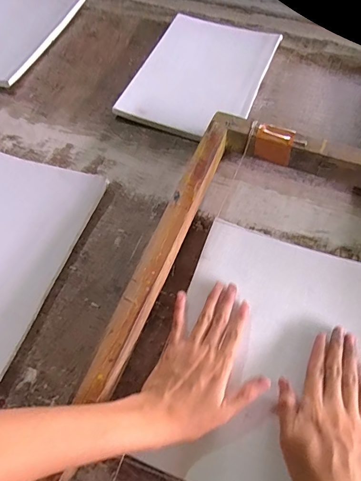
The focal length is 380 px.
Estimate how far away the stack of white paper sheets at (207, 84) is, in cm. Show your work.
Endpoints: (112, 110), (281, 35)
True size: about 30.3 cm
Apparent size = sqrt((281 - 112)^2 + (110 - 35)^2) = 185 px
Distance = focal length * true size / apparent size = 380 * 30.3 / 185 = 62.2 cm
